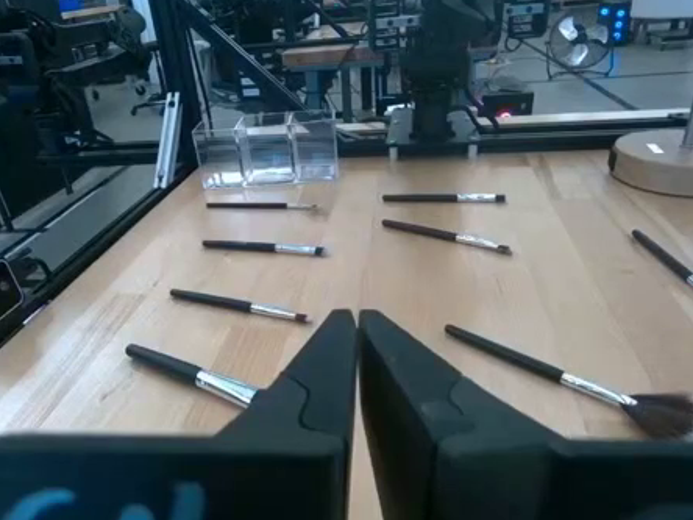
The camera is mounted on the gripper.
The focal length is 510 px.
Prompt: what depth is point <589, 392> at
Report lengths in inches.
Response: It's 12.3 in away.

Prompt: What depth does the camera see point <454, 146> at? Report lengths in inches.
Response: Around 27.8 in.

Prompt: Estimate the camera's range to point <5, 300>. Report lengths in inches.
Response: About 15.8 in.

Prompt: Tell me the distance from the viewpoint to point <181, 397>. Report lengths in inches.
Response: I'd estimate 12.9 in.

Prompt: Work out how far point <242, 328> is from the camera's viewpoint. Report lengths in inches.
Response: Roughly 15.4 in from the viewpoint.

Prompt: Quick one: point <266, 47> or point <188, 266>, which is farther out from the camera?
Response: That's point <266, 47>.

